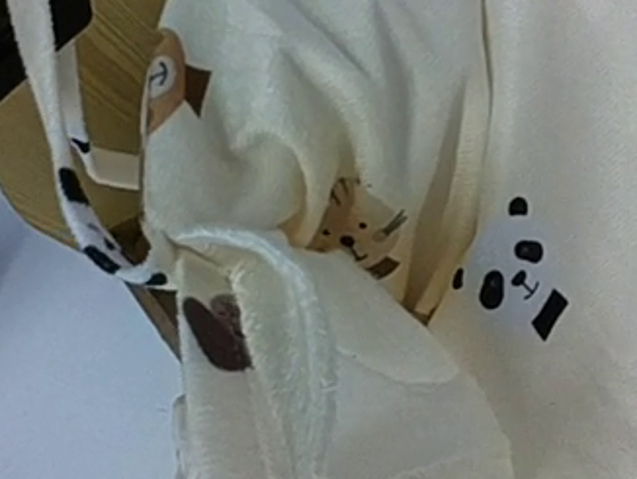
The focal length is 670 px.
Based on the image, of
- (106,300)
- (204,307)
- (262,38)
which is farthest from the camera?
(106,300)

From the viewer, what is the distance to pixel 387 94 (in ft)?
0.454

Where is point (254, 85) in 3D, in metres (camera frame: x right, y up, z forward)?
(-0.013, 0.030, 0.130)

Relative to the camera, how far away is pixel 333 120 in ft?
0.445

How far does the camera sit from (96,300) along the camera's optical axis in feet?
1.603

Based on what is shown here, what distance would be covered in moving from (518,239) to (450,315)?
0.027 meters

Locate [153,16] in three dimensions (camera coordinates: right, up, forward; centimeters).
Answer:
(-7.9, 10.6, 30.4)

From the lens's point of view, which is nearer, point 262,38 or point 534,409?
point 262,38

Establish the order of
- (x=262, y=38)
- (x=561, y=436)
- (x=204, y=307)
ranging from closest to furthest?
(x=204, y=307) < (x=262, y=38) < (x=561, y=436)

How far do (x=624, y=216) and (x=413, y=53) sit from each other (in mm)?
69

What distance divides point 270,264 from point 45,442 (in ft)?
1.424

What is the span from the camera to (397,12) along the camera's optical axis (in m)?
0.145

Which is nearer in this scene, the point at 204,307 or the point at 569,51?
the point at 204,307

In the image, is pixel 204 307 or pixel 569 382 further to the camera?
pixel 569 382

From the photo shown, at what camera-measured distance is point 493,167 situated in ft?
0.552

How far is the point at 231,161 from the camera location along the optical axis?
12.9 cm

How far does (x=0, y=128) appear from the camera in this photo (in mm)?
288

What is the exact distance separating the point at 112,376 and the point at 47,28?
37.0 centimetres

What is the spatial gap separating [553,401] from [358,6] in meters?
0.107

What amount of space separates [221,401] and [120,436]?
384mm

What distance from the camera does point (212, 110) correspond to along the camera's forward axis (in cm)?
13.0

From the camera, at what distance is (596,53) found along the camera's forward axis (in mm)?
165

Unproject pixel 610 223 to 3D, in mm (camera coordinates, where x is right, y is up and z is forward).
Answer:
(75, 3, 161)
